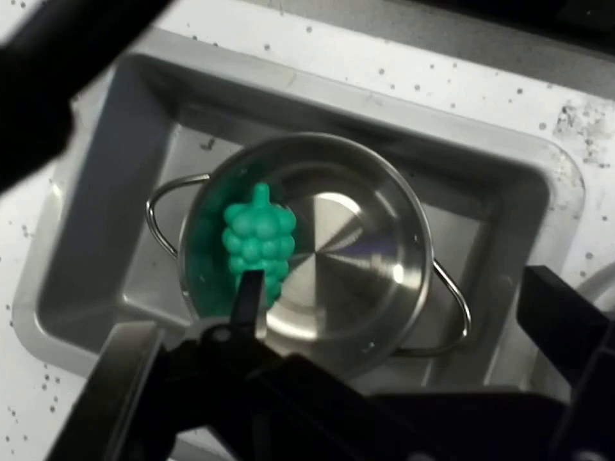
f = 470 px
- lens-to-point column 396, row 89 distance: 22.6 centimetres.
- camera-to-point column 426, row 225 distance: 21.8 centimetres.
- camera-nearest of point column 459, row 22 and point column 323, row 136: Point column 323, row 136.
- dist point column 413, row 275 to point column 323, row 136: 8.3 centimetres.
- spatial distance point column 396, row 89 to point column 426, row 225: 6.8 centimetres.
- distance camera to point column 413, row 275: 23.4 centimetres.
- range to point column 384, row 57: 22.7 centimetres.
